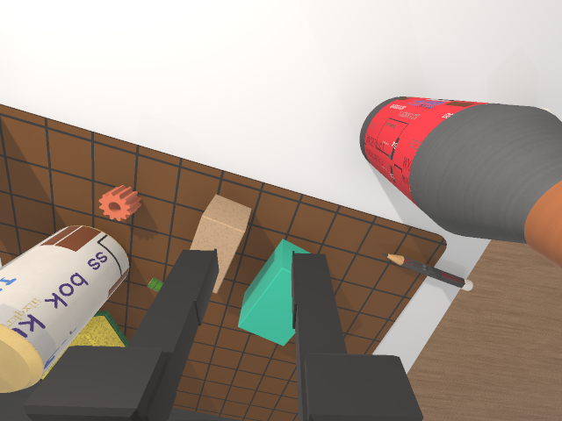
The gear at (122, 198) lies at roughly 21.2 centimetres from the camera.
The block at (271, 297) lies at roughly 21.9 centimetres from the camera.
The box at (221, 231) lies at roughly 19.4 centimetres from the camera.
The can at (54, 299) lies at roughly 17.8 centimetres from the camera.
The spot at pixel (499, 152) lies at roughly 8.8 centimetres from the camera.
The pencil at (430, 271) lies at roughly 24.6 centimetres from the camera.
